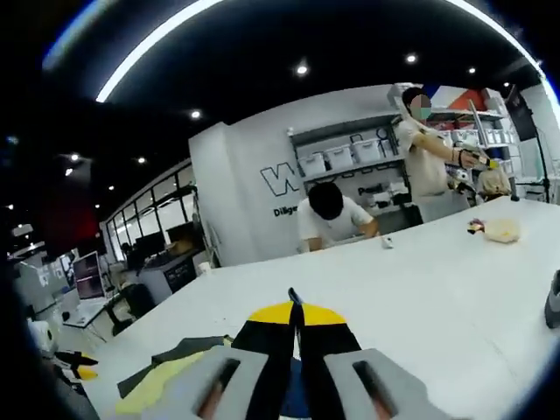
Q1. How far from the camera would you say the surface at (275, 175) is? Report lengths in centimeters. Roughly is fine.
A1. approx. 270 centimeters

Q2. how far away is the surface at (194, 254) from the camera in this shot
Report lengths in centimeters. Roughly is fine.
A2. approx. 235 centimeters

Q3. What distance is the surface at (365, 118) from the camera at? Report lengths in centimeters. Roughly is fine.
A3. approx. 188 centimeters

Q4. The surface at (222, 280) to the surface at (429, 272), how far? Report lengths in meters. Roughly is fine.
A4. approx. 0.97 meters

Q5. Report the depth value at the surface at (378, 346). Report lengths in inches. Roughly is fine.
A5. approx. 11 inches

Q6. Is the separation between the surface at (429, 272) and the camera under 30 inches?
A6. yep

